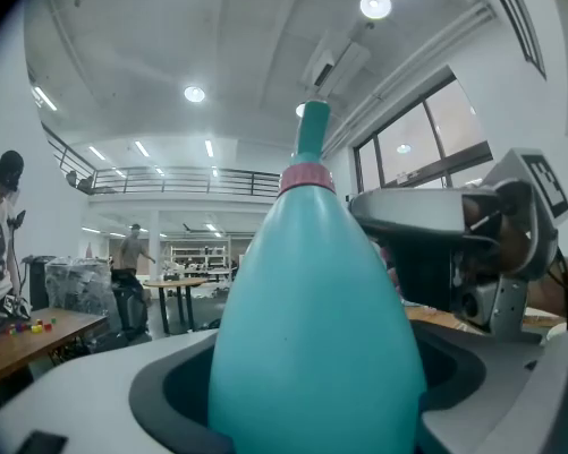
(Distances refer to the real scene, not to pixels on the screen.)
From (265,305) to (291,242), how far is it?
0.083ft

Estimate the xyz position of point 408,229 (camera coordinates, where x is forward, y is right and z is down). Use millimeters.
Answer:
(76, 66, 0)

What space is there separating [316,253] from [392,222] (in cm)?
5.6

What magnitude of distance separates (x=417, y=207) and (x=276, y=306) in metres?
0.084

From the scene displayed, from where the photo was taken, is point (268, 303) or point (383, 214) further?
point (383, 214)

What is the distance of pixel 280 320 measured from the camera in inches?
1.91

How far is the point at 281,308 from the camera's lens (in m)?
0.051

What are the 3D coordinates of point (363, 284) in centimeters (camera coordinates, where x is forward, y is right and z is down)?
(5.1, 2.6, 1.9)

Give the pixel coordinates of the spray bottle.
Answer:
(314,342)

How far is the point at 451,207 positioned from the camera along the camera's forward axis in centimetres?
6.0

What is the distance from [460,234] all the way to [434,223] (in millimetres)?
15

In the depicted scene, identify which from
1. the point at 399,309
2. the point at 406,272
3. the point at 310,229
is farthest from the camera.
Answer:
the point at 406,272

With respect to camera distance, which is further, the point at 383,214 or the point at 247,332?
the point at 383,214

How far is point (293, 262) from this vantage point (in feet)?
0.197

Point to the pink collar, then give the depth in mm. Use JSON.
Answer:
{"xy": [306, 177], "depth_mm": 100}

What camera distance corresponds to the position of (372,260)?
58 millimetres

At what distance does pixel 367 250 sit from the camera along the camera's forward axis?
62 mm

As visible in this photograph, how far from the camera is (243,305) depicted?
0.186 ft

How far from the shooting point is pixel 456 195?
60mm
